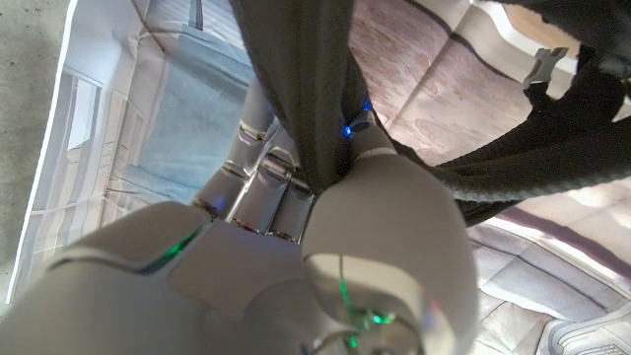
<question>the depth at the spot at (186,14)?</question>
<answer>37.4 cm</answer>
<question>How far off is the spot at (392,128) from the spot at (412,82)?</question>
<answer>7.7 cm</answer>
<question>closest to cam between the spot at (412,82) and the spot at (563,236)?</question>
<answer>the spot at (412,82)</answer>
<question>How far does the camera sit from the spot at (111,50)?</question>
<answer>35.6 cm</answer>
<question>How far off is the spot at (392,128) from whoever took this picture?</question>
<answer>40.7 cm</answer>
<question>Quick one: depth of the spot at (459,124)?</question>
<answer>40.5 cm</answer>
<question>Based on this photo, what's the distance between the spot at (189,99) and the spot at (186,14)?</question>
<answer>12.8 cm</answer>
